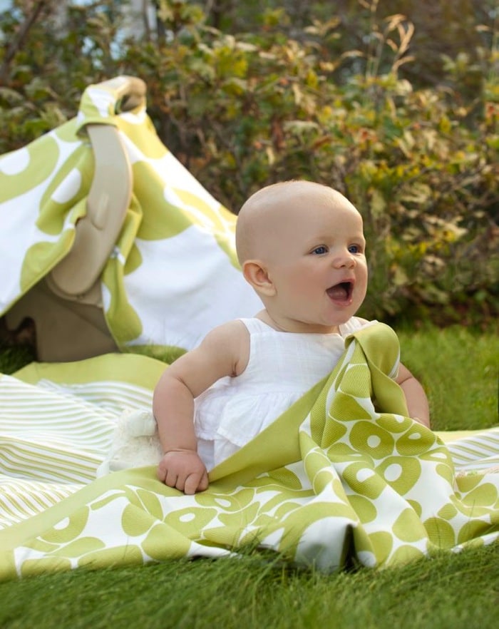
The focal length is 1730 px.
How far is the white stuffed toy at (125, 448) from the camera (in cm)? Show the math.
Endpoints: (129, 411), (129, 469)
Real size ≈ 6.3 cm
Size in the image = 469 - 411 = 58 px
Depth = focal length * real size / size in the image = 1730 * 6.3 / 58 = 187.9 cm
